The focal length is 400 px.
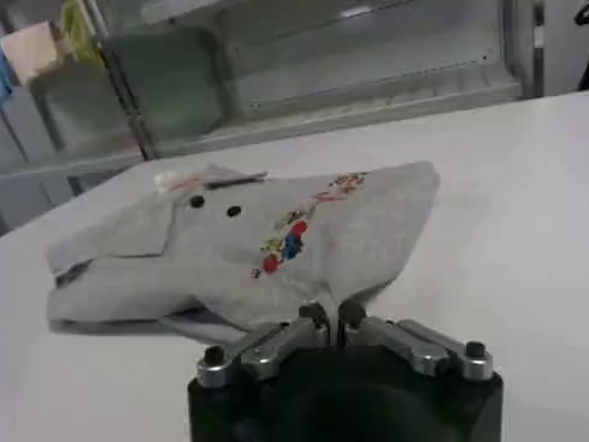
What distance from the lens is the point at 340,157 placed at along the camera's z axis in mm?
464

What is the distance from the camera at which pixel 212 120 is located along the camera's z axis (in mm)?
1372

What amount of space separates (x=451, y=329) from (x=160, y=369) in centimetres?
15.9

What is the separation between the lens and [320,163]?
1.509ft

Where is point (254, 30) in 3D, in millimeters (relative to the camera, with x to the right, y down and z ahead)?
(-129, -632, 1341)

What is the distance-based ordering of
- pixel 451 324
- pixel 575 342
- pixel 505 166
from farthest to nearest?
1. pixel 505 166
2. pixel 451 324
3. pixel 575 342

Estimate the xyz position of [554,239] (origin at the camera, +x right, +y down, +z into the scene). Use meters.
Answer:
(0.155, 0.011, 0.225)

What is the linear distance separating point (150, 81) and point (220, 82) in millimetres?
344

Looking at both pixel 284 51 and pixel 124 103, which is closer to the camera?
pixel 124 103

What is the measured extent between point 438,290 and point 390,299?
0.089 ft

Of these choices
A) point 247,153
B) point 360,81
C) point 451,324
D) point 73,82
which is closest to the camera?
point 451,324

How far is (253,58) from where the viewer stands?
138.7cm

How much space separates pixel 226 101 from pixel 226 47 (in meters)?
0.18

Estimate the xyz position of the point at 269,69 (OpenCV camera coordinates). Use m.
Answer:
(-0.084, -0.521, 1.384)

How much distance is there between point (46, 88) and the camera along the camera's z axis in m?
1.82

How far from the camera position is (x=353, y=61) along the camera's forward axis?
4.173 feet

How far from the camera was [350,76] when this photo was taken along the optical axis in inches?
50.87

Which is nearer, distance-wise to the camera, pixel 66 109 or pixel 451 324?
pixel 451 324

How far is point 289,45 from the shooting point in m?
1.32

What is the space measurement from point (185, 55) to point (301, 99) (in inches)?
15.19

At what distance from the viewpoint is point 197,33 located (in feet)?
4.38

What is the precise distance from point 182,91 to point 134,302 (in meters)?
1.10

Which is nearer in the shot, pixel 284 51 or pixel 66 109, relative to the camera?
pixel 284 51
